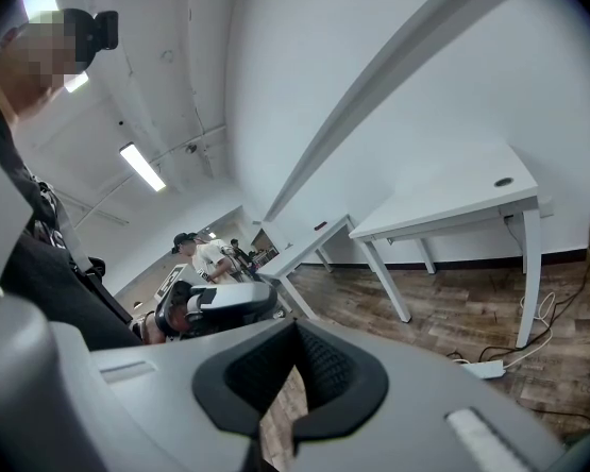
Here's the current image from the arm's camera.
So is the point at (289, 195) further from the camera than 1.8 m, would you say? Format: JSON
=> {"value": true}
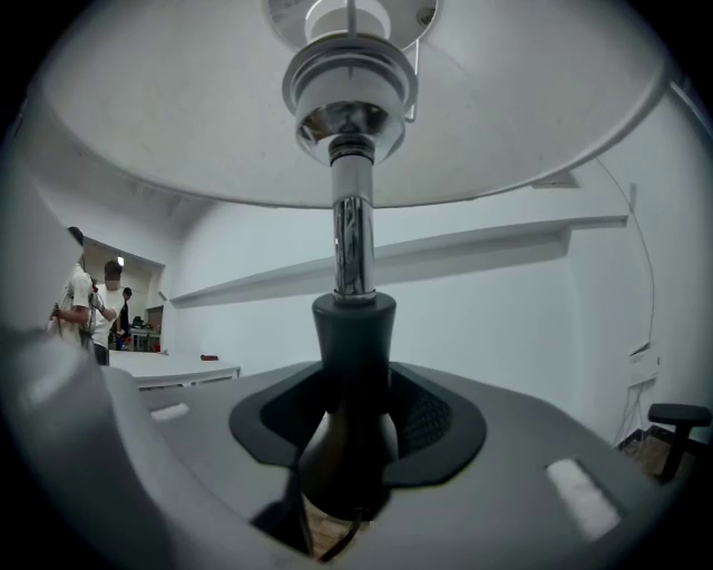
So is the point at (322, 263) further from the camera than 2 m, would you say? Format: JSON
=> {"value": false}
